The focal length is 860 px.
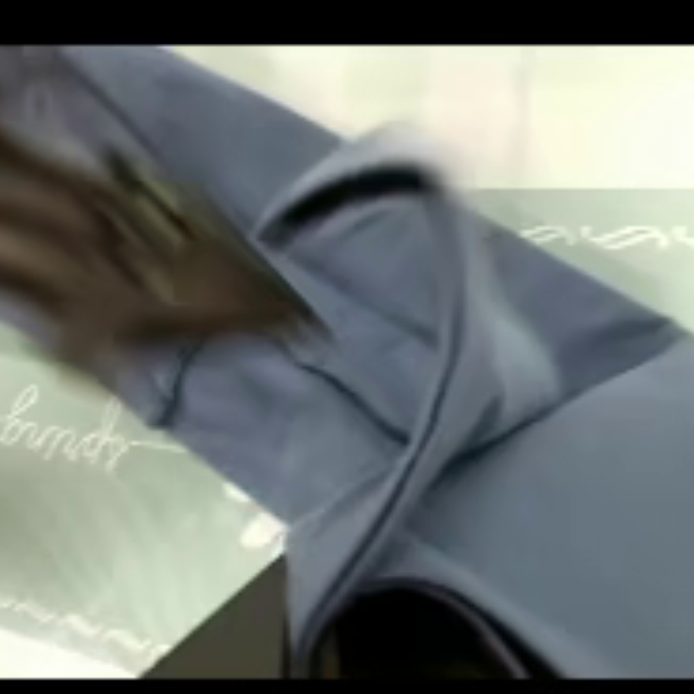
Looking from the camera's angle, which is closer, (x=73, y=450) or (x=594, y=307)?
(x=594, y=307)

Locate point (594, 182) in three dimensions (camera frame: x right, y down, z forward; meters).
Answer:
(0.099, -0.066, 0.360)

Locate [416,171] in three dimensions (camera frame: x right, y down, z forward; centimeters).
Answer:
(3.0, -7.5, 38.2)

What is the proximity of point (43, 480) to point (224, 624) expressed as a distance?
0.39m

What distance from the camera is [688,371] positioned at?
1.111 feet

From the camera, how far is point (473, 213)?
38.0cm

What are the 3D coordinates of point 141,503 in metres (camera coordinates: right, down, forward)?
(-0.112, 0.085, 0.461)

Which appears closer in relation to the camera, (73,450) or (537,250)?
(537,250)

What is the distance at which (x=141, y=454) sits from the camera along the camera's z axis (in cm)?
46.0

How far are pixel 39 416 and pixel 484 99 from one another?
0.30 m

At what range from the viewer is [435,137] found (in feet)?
1.27

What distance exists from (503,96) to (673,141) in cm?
7.1

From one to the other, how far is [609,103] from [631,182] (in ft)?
0.11

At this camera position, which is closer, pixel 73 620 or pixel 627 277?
pixel 627 277

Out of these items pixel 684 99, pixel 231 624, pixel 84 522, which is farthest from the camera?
pixel 84 522

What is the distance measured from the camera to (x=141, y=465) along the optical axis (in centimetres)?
46.0

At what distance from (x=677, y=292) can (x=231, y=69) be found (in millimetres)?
233

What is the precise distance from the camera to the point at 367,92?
1.317 ft

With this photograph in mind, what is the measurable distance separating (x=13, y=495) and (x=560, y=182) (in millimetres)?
357

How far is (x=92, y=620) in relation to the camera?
48.1cm

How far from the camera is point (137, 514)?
0.46 m

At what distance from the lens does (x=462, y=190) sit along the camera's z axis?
1.256ft

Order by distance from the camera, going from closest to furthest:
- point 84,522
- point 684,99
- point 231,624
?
point 231,624 < point 684,99 < point 84,522
